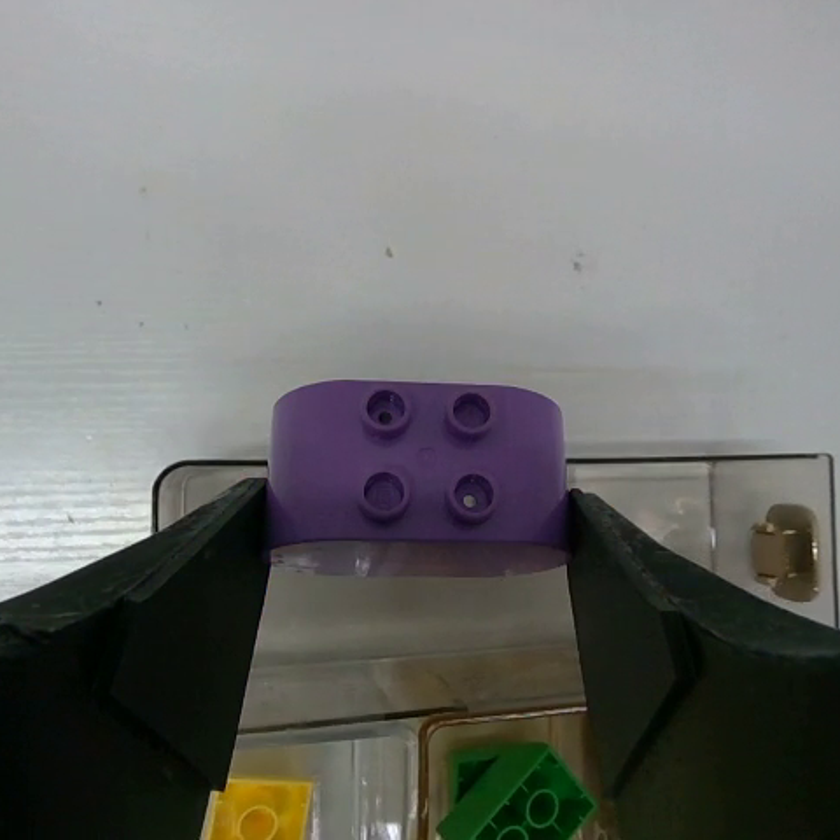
[request] If this photo were placed immediately to the right of another photo, would the yellow lego at (x=258, y=809) be closer to the join than to this photo's outer edge?
[reply] yes
[request] For the longest reach from an image edge to the yellow lego at (x=258, y=809), should the arm enter from the left or right edge?
[reply] right
[request] Rejecting the object shown lower in the frame, which of the green brick at (x=513, y=791) or the small purple brick at (x=394, y=476) would be chosen?
[reply] the small purple brick
